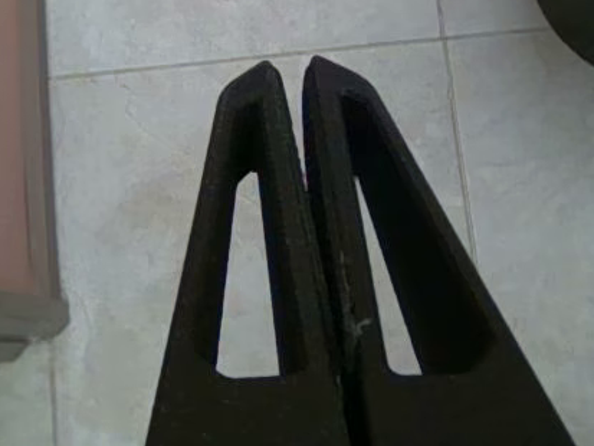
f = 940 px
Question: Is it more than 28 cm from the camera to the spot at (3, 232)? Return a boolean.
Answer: True

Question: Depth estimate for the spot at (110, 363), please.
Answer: 69 cm

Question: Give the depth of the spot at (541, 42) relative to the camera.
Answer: 71 cm

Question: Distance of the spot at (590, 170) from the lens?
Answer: 69 cm

